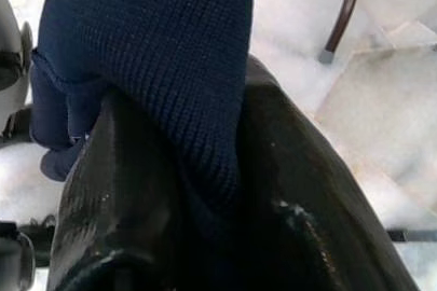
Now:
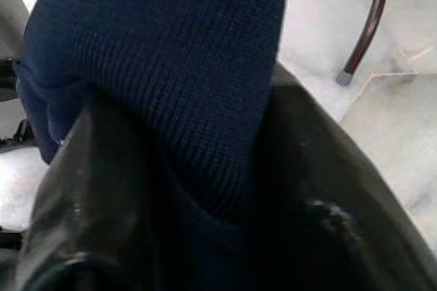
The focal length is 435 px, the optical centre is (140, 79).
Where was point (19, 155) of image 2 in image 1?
[10, 152]
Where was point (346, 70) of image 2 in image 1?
[328, 49]
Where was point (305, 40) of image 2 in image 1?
[286, 21]
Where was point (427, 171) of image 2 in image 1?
[411, 142]
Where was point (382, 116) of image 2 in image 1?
[365, 92]
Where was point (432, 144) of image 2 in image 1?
[414, 116]
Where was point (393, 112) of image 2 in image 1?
[375, 87]
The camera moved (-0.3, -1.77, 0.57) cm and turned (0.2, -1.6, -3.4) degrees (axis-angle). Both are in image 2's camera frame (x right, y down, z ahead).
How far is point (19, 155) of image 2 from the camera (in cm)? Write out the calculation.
In image 1: (10, 152)
Lens distortion: small
With the camera's turn undone = (10, 152) rotated by (-0.2, 1.6, 3.4) degrees = (19, 146)
Shift in y = 146 - 155 = -9 px, too small to triangulate
Estimated depth ≈ 79.1 cm
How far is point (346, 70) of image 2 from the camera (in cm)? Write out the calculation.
In image 1: (328, 49)
Lens distortion: small
With the camera's turn undone = (328, 49) rotated by (-0.2, 1.6, 3.4) degrees = (344, 62)
Shift in y = 62 - 70 = -8 px, too small to triangulate
Estimated depth ≈ 82.6 cm
